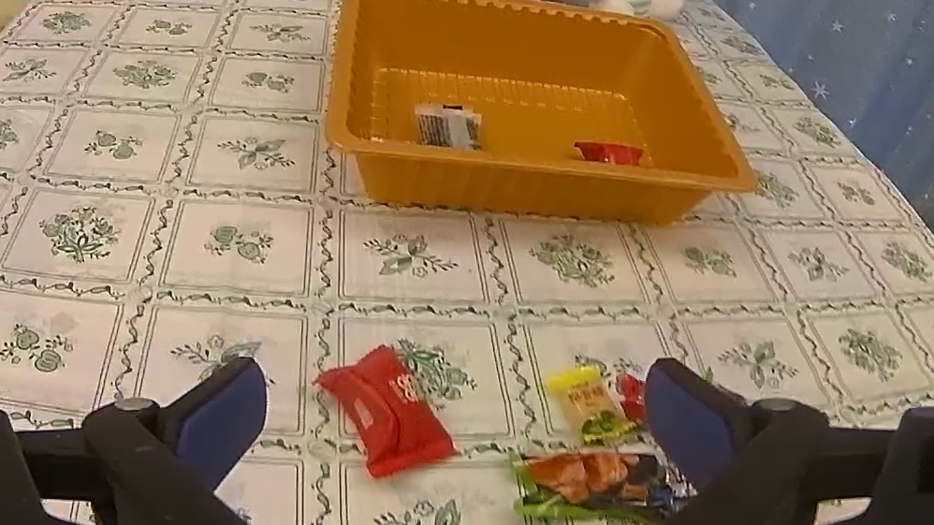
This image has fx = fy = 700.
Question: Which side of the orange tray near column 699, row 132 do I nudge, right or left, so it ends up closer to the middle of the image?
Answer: Right

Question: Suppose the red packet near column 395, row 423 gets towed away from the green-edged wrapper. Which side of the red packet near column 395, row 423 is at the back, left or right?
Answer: Right

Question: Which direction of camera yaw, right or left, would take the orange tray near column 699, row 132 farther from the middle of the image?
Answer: Left

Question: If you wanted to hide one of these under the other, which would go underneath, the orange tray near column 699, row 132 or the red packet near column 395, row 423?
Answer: The red packet

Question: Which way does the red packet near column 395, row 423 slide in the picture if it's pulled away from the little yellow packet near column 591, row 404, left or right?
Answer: Left

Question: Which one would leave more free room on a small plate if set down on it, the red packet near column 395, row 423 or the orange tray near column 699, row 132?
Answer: The red packet

